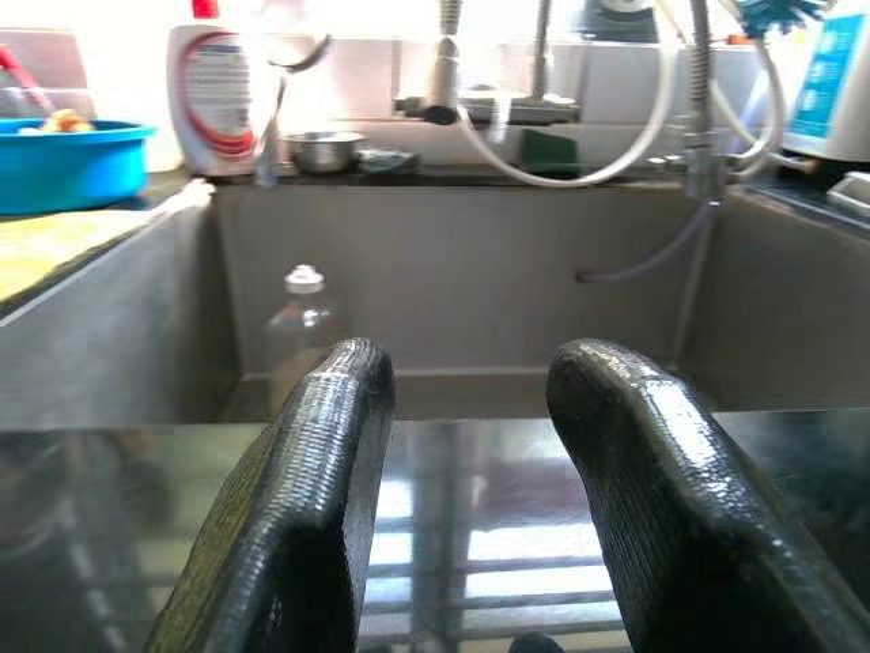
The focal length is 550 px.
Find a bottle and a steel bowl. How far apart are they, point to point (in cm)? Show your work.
Bottle: pixel (303, 332), depth ≈ 47.9 cm
Steel bowl: pixel (321, 153), depth ≈ 53.3 cm
Offset in the image plane ≈ 17.6 cm
Depth offset = 53.3 − 47.9 = 5.4 cm
Straight-line distance = √(offset in the image plane² + depth offset²) = √(17.6² + 5.4²) = 18.4 cm
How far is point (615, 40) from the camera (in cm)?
58.6
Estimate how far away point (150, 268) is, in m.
0.39
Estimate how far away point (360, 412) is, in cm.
7.0
